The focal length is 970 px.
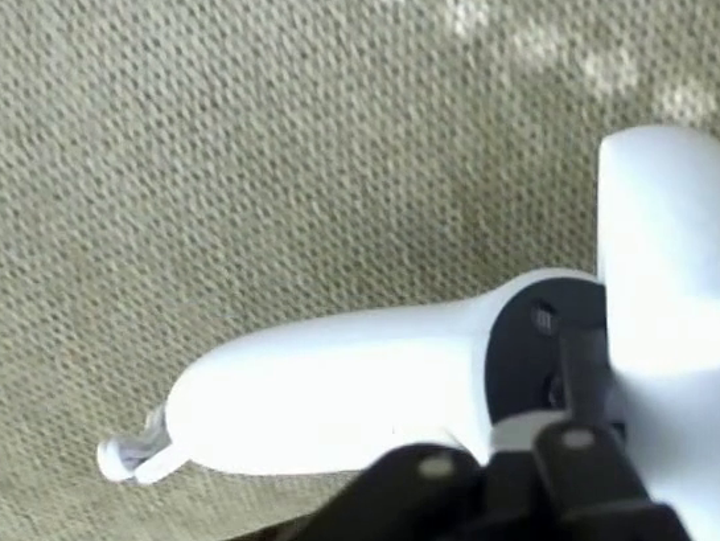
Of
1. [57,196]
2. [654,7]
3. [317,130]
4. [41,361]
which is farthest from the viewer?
[41,361]

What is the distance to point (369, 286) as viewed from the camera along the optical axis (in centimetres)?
26.4

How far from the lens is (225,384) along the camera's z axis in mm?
218

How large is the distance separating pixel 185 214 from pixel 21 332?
0.199 ft

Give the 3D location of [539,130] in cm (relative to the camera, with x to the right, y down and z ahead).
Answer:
(4.4, -3.4, 23.3)

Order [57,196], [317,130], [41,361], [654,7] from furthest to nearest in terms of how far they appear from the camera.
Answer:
[41,361], [57,196], [317,130], [654,7]

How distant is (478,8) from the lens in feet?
0.734

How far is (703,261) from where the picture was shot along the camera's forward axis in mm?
155

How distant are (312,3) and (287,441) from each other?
0.102m

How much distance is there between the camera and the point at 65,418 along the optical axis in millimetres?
297

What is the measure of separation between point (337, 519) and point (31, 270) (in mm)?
185

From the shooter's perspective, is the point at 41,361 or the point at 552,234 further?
the point at 41,361

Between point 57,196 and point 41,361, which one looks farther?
point 41,361

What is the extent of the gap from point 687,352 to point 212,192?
14.1 cm

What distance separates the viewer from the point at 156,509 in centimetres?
33.0

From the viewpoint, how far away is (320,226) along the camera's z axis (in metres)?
0.255

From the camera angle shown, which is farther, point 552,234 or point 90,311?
point 90,311

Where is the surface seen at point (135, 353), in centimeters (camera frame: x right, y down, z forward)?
(-6.1, 2.3, 28.3)

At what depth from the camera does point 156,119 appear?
0.251 meters

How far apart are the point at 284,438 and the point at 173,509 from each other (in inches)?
5.22

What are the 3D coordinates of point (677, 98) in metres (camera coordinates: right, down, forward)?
(0.076, -0.041, 0.224)

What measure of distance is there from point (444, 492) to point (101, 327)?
18.3 cm

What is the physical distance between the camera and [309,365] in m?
0.211
